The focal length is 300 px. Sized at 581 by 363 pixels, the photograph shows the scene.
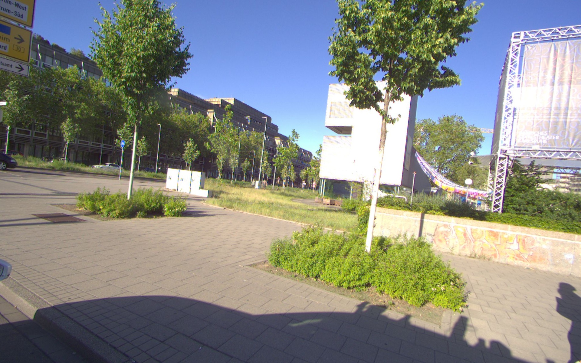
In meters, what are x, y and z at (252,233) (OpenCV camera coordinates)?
(-0.98, 1.06, 7.49)

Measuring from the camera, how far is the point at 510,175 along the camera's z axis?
1465 centimetres

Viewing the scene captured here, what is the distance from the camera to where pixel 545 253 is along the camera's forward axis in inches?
275

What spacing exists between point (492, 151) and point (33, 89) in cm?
6102

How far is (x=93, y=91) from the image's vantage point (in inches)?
1993

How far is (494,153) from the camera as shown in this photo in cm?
1544

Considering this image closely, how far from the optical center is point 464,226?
7.81m

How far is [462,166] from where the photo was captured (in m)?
66.2

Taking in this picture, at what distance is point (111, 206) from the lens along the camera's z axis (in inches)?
305

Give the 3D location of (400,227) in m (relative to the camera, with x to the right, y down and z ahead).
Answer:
(3.12, 1.04, 8.60)

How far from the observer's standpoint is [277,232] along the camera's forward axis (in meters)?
8.01

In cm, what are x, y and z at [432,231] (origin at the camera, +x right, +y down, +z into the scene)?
(386, 110, 817)

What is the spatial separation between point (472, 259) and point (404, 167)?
2571 centimetres

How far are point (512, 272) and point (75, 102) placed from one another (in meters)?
68.9

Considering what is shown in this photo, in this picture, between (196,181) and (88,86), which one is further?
(88,86)

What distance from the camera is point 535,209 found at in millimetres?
12486

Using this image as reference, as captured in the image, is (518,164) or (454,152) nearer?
(518,164)

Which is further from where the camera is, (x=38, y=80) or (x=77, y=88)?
(x=77, y=88)

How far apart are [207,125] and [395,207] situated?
74583mm

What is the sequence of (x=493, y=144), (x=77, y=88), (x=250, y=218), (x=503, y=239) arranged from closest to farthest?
1. (x=503, y=239)
2. (x=250, y=218)
3. (x=493, y=144)
4. (x=77, y=88)

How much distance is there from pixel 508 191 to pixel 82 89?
207 feet

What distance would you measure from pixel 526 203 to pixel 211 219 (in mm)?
13342

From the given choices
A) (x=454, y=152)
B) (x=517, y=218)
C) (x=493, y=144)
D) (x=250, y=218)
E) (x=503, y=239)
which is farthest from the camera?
(x=454, y=152)
